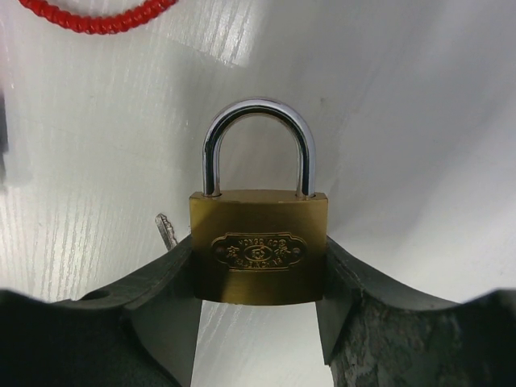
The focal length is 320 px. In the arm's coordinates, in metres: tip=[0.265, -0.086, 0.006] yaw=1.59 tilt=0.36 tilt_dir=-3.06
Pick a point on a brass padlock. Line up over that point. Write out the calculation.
Brass padlock: at (259, 239)
Spot straight below the gripper: (259, 236)
Offset right in the image: about 0.001 m
Offset up in the image: about 0.022 m
Image right, in the arm's axes = (cos(yaw), sin(yaw)) = (cos(1.59), sin(1.59)) = (-0.019, 1.000)
Image up, in the arm's axes = (-sin(yaw), cos(yaw)) = (-1.000, -0.019)
Move = offset right * image right + offset up * image up = 0.001 * (-0.019, 1.000) + 0.022 * (-1.000, -0.019) = (-0.022, 0.001) m
Target = tip + move = (0.265, -0.086) + (-0.022, 0.001) = (0.243, -0.085) m
Length of the move = sqrt((-0.022)^2 + 0.001^2) = 0.022 m
Lined up to begin with (within 0.02 m)? 0.022 >= 0.02, so no
